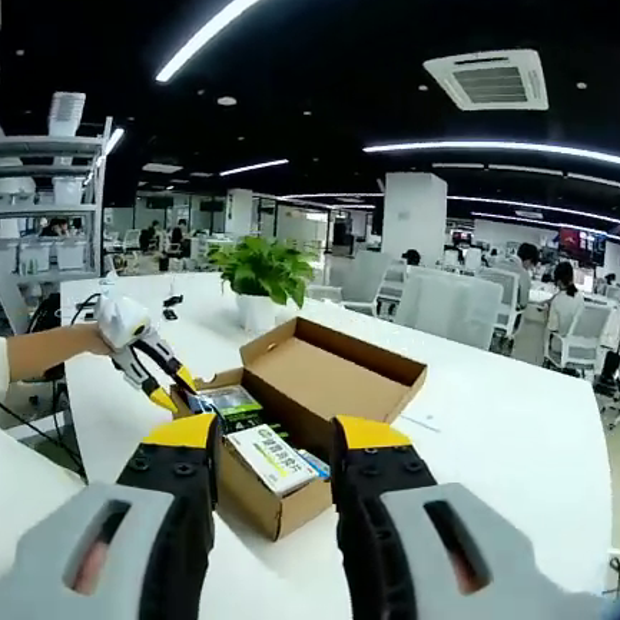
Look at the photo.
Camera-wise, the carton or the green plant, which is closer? carton
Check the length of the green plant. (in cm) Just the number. 36.2
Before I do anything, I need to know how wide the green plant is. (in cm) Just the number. 17.9
